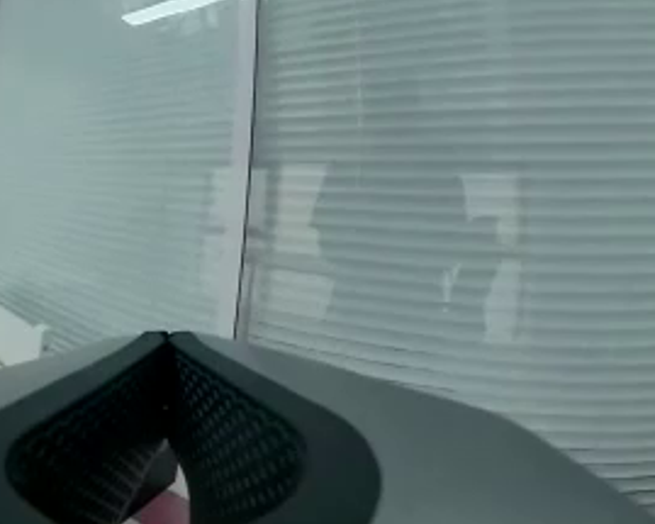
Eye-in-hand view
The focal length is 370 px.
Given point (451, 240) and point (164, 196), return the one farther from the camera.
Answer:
That's point (164, 196).
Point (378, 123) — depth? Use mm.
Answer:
494 millimeters.
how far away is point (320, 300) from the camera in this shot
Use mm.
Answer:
535 millimeters from the camera.
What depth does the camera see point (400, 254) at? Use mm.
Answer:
507 millimeters from the camera.
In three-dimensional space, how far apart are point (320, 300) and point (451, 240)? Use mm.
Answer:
About 187 millimeters, straight-line.
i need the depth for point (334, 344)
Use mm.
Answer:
Somewhere near 537 millimeters.
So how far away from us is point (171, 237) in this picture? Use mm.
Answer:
Estimated at 577 millimeters.
